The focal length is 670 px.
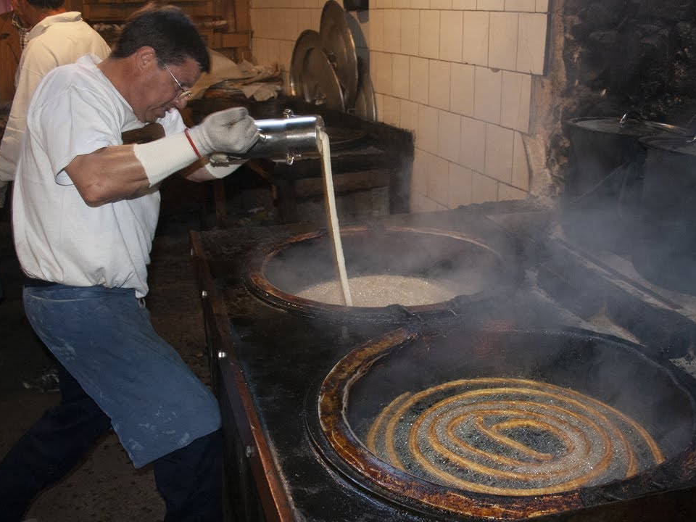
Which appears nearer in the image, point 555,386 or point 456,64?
point 555,386

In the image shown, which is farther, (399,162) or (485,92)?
(399,162)

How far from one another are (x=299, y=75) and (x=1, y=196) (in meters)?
2.89

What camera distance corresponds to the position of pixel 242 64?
303 inches

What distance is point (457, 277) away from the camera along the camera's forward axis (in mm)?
2843

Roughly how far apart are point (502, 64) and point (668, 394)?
2.16 meters

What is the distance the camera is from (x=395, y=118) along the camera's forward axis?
4.85 meters

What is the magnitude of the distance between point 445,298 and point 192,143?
3.97 ft

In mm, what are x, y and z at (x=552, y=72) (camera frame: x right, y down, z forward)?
(941, -868, 3003)

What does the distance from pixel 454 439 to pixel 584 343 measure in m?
0.50

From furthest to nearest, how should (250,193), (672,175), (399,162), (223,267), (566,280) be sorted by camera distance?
(250,193), (399,162), (223,267), (566,280), (672,175)

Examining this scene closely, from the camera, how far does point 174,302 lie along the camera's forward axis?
16.6 ft

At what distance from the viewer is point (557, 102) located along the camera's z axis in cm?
302

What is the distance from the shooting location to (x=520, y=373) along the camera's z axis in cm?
209

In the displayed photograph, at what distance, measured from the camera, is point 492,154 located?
3574 mm

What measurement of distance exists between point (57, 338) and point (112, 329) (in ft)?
0.70

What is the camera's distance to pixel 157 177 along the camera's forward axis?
2.08 meters

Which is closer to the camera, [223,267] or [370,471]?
[370,471]

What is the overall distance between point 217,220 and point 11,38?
6.96 feet

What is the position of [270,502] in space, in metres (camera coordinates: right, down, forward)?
(-0.16, 0.49, 1.36)

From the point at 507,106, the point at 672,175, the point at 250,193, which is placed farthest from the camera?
the point at 250,193

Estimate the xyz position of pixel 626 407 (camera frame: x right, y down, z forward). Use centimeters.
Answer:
(81, 42, 188)

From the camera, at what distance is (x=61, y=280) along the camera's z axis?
87.5 inches
